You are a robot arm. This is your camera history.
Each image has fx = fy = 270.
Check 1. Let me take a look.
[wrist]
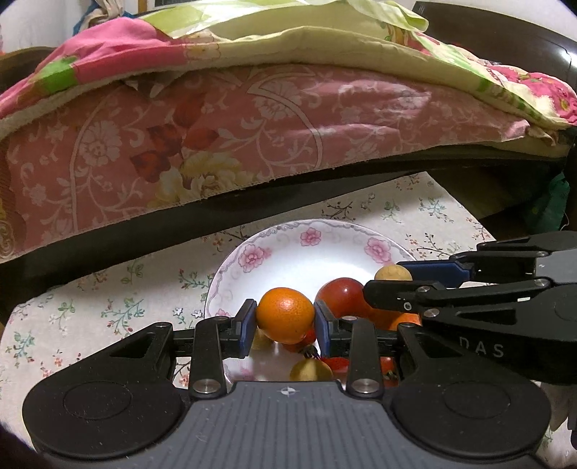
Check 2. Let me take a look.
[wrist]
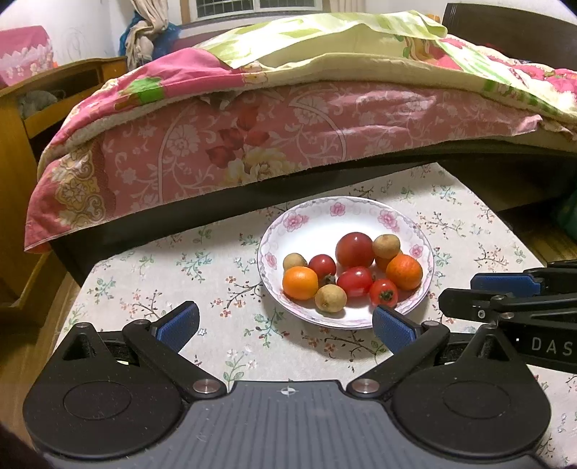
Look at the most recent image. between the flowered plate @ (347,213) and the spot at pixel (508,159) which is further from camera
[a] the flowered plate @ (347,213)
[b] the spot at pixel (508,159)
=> [b] the spot at pixel (508,159)
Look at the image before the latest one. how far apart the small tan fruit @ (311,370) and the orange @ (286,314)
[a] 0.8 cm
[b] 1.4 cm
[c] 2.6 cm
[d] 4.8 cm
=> [d] 4.8 cm
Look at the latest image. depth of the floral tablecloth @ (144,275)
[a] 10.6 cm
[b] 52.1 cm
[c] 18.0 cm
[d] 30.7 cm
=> [d] 30.7 cm
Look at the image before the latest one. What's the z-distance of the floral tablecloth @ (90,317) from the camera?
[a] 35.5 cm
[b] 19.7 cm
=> [b] 19.7 cm
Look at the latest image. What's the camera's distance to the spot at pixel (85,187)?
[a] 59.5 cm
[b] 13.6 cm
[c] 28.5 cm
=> [c] 28.5 cm
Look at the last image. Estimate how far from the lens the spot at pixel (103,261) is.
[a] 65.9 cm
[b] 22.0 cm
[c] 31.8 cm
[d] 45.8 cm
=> [c] 31.8 cm
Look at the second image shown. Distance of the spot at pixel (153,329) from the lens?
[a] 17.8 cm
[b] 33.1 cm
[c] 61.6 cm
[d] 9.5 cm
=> [d] 9.5 cm
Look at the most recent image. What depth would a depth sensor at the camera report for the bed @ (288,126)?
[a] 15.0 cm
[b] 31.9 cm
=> [b] 31.9 cm
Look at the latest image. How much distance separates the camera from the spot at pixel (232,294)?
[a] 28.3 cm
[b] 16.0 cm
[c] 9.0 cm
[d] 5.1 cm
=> [a] 28.3 cm
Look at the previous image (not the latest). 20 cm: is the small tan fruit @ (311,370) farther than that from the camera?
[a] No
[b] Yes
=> [a] No
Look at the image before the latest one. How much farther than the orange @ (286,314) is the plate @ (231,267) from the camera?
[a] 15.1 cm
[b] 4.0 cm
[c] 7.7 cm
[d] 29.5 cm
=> [c] 7.7 cm
